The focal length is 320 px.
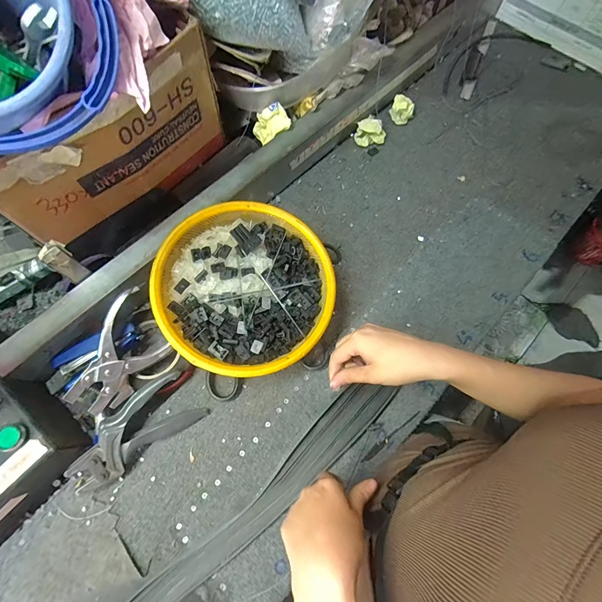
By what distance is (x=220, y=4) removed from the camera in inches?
15.64

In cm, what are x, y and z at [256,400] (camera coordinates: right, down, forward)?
(-6.4, 14.3, 46.4)

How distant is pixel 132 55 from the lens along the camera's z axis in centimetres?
32.5

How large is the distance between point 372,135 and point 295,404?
512 mm

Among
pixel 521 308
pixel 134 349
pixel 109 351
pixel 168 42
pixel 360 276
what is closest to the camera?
pixel 168 42

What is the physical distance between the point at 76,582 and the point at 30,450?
17.5 centimetres

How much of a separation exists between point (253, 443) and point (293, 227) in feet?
1.01

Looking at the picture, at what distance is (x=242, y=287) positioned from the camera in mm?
450

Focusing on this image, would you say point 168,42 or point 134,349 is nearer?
point 168,42

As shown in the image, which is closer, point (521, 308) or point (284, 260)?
point (284, 260)

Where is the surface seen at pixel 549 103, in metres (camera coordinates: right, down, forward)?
(0.534, -0.424, 0.694)

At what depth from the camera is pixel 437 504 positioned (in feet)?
0.93

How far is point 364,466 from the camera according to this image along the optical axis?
43.8 centimetres

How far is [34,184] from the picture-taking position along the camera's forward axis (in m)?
0.36

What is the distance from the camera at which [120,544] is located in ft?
1.32

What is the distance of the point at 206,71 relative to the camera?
0.44 metres

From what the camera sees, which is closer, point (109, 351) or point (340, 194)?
point (109, 351)

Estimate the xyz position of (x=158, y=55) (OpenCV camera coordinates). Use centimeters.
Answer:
(-16.0, -27.7, 36.4)

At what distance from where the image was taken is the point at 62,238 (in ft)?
1.43

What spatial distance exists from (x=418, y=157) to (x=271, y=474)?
0.62 meters

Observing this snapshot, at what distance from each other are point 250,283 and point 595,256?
202.7 cm

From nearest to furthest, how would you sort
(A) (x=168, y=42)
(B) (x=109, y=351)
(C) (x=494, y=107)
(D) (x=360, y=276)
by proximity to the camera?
(A) (x=168, y=42) < (B) (x=109, y=351) < (D) (x=360, y=276) < (C) (x=494, y=107)

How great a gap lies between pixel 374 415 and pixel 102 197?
1.578 ft
